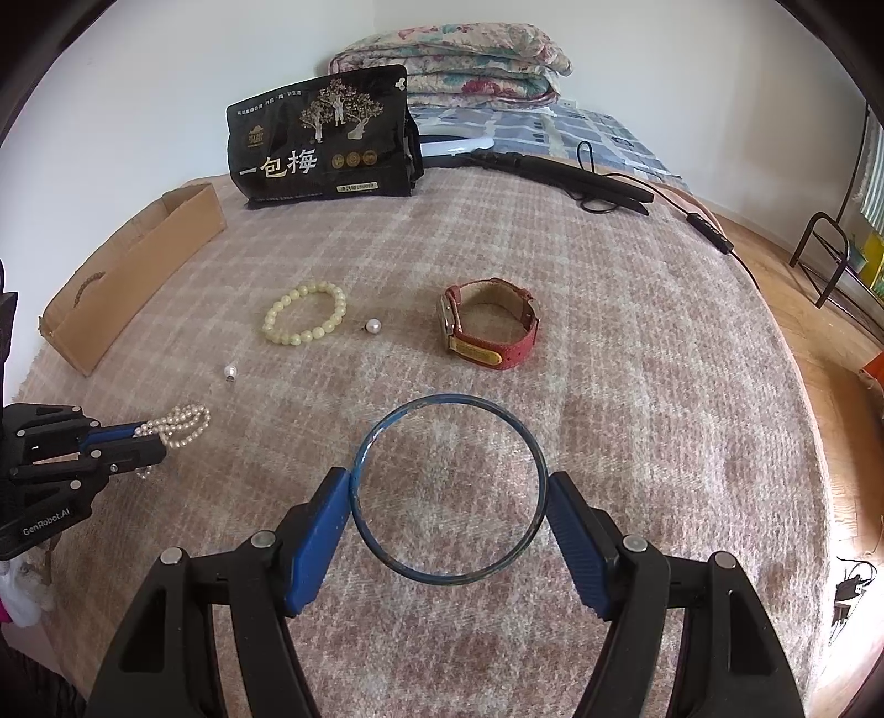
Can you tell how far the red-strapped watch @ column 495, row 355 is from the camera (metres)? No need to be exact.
Roughly 0.17 metres from the viewpoint.
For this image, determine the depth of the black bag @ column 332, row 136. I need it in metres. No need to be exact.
Close to 0.28 metres.
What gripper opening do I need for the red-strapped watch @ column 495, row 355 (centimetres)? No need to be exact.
I'd say 6 centimetres.
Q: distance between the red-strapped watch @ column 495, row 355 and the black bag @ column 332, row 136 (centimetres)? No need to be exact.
Roughly 31 centimetres in a straight line.
